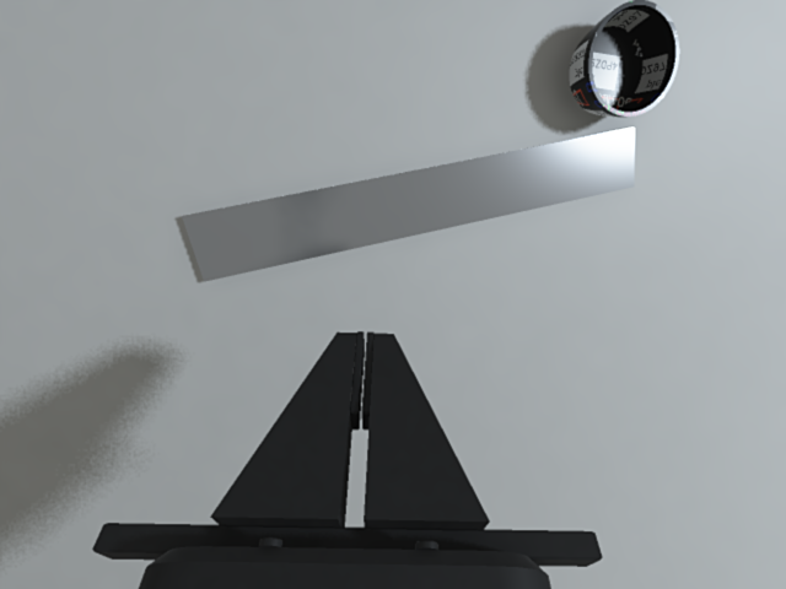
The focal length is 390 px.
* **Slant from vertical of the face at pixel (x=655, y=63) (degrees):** 12°
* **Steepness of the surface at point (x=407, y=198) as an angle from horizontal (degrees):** 0°
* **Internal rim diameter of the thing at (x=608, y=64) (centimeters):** 5.0 centimeters
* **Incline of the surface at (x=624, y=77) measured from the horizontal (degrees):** 0°
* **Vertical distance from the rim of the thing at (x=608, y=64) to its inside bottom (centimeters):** 1.8 centimeters
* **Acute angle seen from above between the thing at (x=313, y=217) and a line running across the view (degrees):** 11°
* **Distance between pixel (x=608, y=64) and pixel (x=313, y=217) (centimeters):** 18.5 centimeters
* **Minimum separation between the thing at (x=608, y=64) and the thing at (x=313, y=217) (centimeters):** 0.9 centimeters
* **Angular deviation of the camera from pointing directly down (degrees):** 19°
